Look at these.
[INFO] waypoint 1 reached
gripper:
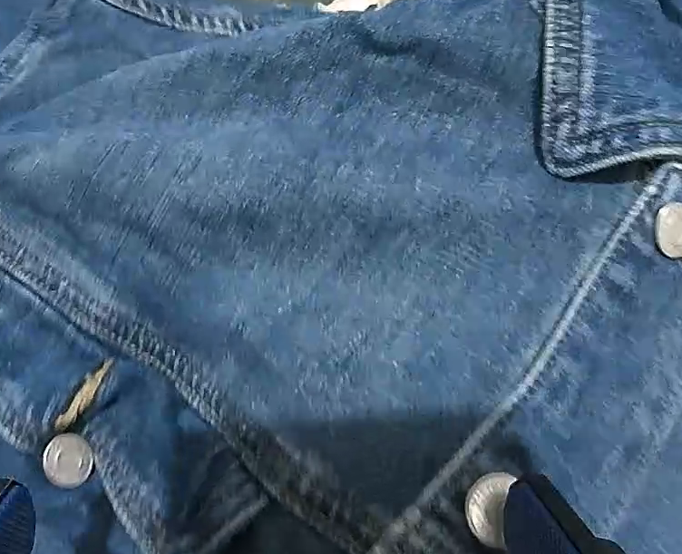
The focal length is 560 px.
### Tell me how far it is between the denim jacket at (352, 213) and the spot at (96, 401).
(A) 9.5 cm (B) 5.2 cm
(A)

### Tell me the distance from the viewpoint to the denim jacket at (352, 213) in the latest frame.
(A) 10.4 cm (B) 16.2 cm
(B)

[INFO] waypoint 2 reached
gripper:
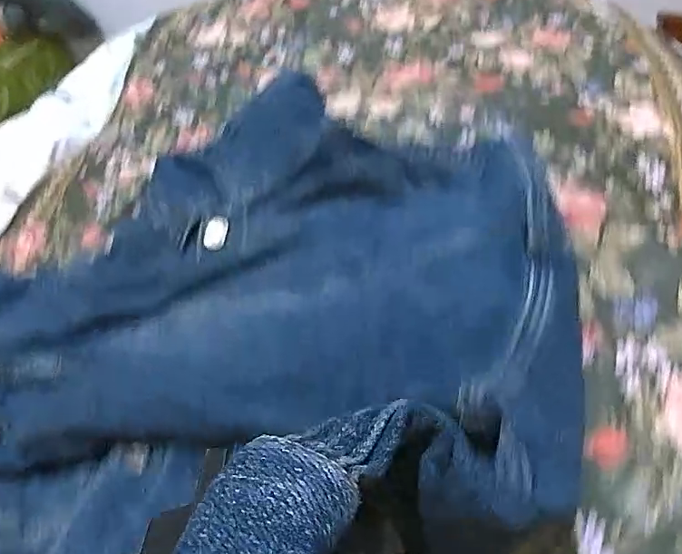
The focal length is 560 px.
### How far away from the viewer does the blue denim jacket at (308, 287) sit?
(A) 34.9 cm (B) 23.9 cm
(A)

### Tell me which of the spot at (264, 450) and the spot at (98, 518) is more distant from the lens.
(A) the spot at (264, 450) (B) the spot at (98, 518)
(B)

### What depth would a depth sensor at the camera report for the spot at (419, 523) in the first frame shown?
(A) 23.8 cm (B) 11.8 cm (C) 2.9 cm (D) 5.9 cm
(B)

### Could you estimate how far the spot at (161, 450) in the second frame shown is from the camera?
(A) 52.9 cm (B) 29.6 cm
(B)

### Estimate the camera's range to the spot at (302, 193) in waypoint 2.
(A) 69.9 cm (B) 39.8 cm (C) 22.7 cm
(B)

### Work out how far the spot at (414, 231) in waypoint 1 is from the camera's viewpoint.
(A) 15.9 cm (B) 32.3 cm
(A)

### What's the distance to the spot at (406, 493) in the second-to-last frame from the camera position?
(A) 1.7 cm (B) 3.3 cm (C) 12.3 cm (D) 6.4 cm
(C)

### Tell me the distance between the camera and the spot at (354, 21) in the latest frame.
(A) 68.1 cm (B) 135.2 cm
(A)

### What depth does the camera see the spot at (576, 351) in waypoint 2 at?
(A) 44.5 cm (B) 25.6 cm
(B)

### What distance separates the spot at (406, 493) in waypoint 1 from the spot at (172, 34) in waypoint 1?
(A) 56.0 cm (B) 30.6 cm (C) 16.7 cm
(C)

